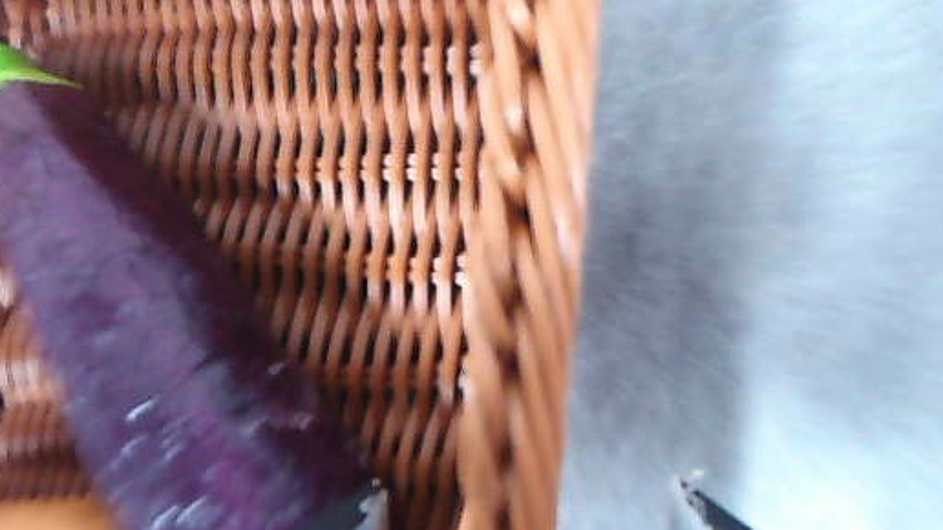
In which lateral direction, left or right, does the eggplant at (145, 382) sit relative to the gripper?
left
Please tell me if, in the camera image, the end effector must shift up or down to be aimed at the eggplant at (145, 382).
up
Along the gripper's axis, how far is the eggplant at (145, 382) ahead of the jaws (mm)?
about 24 millimetres
